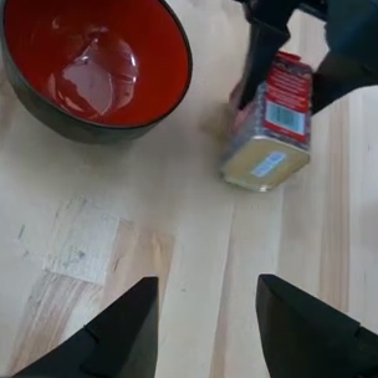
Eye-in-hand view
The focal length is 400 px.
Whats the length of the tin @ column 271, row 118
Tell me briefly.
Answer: close to 103mm
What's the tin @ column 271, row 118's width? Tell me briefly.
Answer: Best guess: 53mm.
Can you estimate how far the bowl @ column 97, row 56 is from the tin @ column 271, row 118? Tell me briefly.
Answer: approx 124mm
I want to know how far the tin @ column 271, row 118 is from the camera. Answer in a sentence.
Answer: The depth is 271mm.
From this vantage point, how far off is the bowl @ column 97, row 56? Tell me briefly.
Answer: Close to 270mm.
